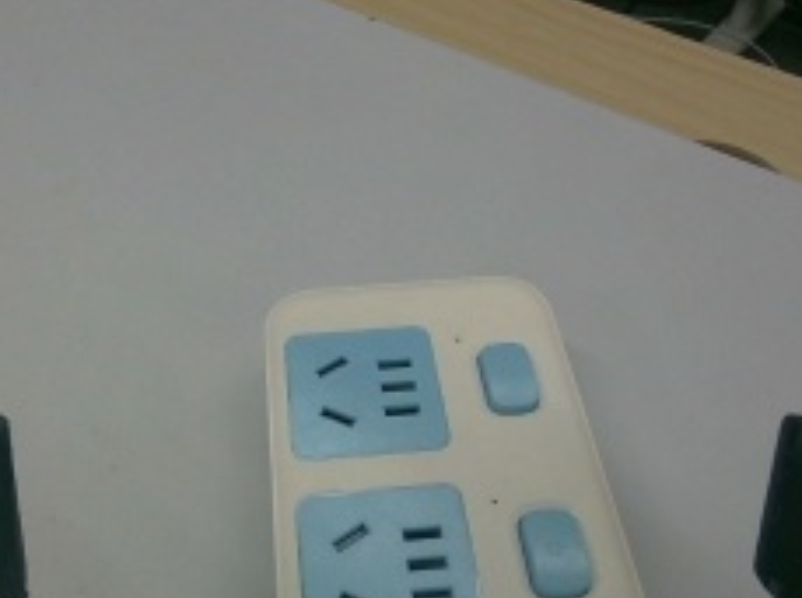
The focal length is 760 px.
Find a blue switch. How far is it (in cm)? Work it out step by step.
Position in the image: (555, 554)
Endpoints: (527, 560), (586, 549)
Size in the image = √((586 - 527)² + (560 - 549)²) = 60 px
Real size ≈ 1.2 cm
Depth = focal length · real size / size in the image = 760 · 1.2 / 60 = 15.2 cm
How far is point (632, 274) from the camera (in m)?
0.231
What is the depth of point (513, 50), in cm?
31.2
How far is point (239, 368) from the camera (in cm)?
21.4
